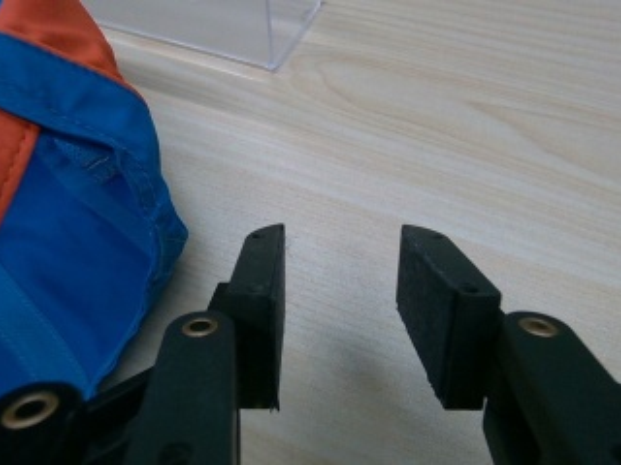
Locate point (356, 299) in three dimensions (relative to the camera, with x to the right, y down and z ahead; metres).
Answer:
(0.014, 0.021, 0.135)

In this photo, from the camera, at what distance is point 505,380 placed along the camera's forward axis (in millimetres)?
67

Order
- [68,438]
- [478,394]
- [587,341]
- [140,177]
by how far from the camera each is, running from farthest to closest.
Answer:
[587,341] → [140,177] → [478,394] → [68,438]

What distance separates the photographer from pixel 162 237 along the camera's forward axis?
11.2 cm

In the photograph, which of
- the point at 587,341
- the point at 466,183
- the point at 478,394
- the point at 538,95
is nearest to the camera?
the point at 478,394

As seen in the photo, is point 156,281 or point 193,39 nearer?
point 156,281

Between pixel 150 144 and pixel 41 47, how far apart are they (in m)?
0.032

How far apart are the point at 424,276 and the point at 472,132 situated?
0.110 meters

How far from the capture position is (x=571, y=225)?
0.150 meters

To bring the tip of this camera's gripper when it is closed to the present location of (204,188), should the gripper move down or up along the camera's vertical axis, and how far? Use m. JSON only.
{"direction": "up", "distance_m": 0.023}

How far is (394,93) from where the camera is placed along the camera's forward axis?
0.605ft

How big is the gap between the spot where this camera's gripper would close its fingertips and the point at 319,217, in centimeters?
4.0

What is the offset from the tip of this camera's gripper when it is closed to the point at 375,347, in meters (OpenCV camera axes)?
(0.012, 0.028, 0.014)

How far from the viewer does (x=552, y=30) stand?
20.9 cm

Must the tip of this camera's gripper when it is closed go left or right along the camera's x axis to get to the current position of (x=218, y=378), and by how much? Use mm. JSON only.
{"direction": "left", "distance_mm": 20}

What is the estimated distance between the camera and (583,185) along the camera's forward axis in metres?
0.159

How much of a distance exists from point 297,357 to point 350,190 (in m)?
0.064

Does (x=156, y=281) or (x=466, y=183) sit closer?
(x=156, y=281)

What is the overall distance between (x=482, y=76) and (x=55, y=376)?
0.661 feet

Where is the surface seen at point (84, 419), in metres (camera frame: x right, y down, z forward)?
(-0.031, 0.026, 0.057)

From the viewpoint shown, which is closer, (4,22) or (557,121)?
(4,22)

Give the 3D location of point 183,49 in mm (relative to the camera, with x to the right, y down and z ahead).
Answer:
(-61, -88, 200)

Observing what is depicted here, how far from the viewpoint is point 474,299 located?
69 millimetres

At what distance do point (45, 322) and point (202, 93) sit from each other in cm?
11.1

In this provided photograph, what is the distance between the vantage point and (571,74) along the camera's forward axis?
19.2 cm

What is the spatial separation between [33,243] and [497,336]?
144 mm

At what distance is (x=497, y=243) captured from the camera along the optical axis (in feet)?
0.478
